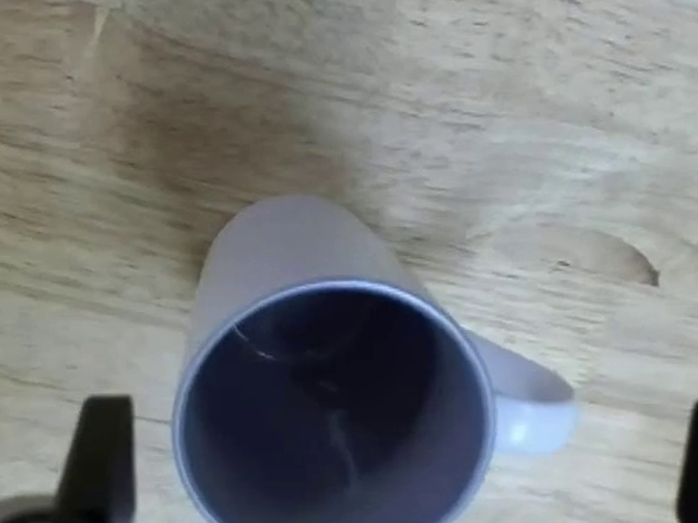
If you measured from the camera, would the spot at column 349, row 246 or the spot at column 55, row 227 be closer? spot at column 349, row 246
Point to the cup. column 333, row 435
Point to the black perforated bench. not found
Checking: how far is the spot at column 30, row 273 from my camera right now, in cm? Just the number. 37.1
